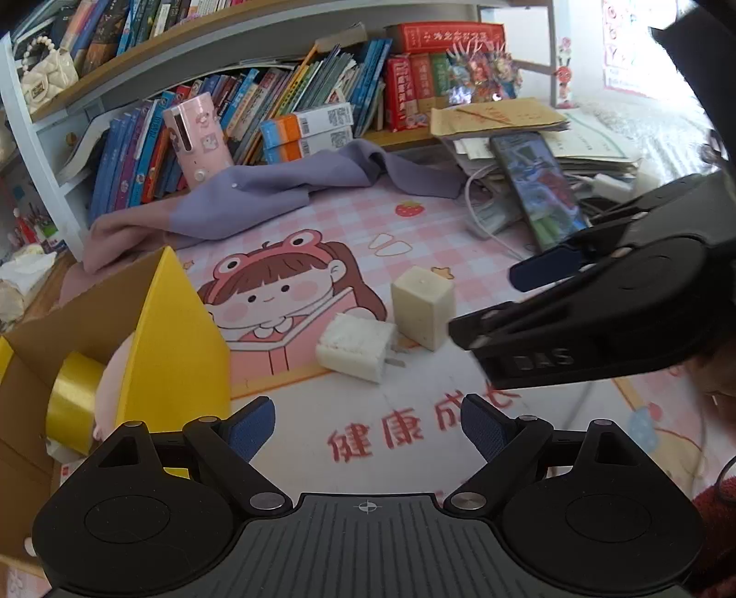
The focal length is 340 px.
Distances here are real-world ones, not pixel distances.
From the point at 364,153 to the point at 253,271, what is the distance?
0.777ft

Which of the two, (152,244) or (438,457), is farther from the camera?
(152,244)

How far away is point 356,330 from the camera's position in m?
0.257

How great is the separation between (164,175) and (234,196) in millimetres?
231

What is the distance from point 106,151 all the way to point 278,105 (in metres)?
0.344

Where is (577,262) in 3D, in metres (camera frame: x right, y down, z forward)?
(0.113, -0.030, 0.160)

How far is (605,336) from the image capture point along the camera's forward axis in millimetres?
71

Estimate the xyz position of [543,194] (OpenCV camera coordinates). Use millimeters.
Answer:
(193, -136, 329)

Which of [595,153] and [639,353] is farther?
[595,153]

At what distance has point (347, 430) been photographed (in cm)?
22.8

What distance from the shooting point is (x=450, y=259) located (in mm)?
344

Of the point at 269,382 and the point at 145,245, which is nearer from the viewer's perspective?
the point at 269,382

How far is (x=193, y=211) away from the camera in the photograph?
1.329ft

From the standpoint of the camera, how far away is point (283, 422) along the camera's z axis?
23.9 centimetres

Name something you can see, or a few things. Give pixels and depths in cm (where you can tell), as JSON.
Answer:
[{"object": "white charger plug", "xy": [357, 345], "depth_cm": 24.7}, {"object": "upright cream block", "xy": [423, 312], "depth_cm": 24.2}, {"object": "yellow tape roll", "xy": [74, 405]}, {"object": "yellow box", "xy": [152, 341], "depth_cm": 16.1}]

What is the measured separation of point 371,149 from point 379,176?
0.061 meters

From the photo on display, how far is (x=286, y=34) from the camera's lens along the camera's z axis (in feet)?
1.581

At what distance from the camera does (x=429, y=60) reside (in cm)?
49.3
